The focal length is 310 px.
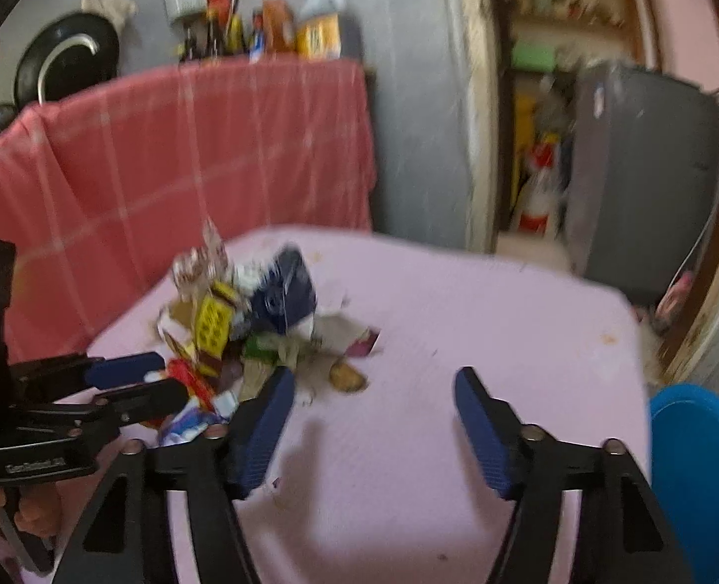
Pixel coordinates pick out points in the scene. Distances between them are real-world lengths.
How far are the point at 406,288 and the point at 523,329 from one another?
10.1cm

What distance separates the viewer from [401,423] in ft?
0.477

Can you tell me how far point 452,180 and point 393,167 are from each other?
0.144 meters

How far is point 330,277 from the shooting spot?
11.16 inches

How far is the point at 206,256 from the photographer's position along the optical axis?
20.4cm

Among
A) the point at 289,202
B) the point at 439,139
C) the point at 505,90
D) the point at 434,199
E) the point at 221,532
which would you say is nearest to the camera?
the point at 221,532

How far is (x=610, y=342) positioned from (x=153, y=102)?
467mm

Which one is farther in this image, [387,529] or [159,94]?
[159,94]

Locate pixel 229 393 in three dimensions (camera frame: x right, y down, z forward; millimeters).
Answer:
(-78, 60, 163)

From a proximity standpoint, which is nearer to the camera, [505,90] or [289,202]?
[289,202]

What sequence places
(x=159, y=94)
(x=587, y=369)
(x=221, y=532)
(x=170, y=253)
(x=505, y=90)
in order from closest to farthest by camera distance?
(x=221, y=532) < (x=587, y=369) < (x=159, y=94) < (x=170, y=253) < (x=505, y=90)

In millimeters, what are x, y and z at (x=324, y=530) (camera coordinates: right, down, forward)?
(-16, 101, 100)

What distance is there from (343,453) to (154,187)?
1.069 feet

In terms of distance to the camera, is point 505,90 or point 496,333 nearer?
point 496,333

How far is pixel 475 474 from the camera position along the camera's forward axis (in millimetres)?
114

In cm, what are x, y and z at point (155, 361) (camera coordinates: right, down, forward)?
(-13.6, 4.6, 16.7)

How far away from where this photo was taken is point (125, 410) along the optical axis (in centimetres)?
10.3

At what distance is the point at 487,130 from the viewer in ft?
1.747

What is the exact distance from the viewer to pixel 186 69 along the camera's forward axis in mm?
238

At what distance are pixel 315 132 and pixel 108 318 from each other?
0.413 meters

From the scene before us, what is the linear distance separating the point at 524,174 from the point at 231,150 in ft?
4.671

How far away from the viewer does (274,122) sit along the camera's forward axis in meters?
0.380

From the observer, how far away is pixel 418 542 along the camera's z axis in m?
0.092
